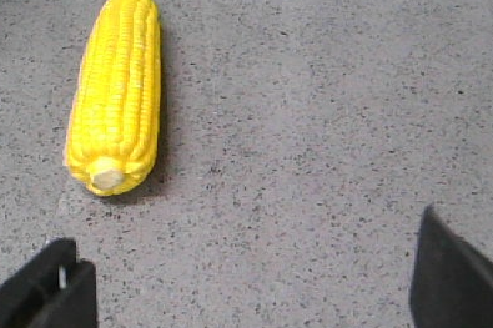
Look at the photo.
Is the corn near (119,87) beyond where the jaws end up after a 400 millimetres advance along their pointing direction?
no

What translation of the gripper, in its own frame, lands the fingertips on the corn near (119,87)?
0.069 metres to the left, 0.035 metres down and 0.219 metres forward

